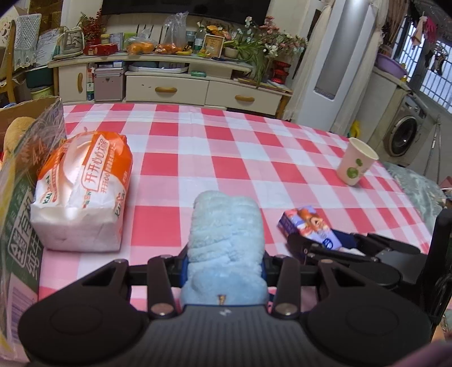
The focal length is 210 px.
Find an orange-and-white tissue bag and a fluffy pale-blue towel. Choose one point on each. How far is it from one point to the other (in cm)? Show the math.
Orange-and-white tissue bag: pixel (84, 191), depth ≈ 14.1 cm
Fluffy pale-blue towel: pixel (226, 239), depth ≈ 10.7 cm
Gap across the image ≈ 11.5 cm
Depth gap = 14.1 - 10.7 = 3.4 cm
Total distance = √(gap across the image² + depth gap²) = √(11.5² + 3.4²) = 12.0 cm
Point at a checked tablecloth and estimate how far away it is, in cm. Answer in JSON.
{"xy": [226, 141], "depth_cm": 37.1}
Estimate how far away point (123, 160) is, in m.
0.19
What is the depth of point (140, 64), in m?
1.05
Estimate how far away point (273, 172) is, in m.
0.34
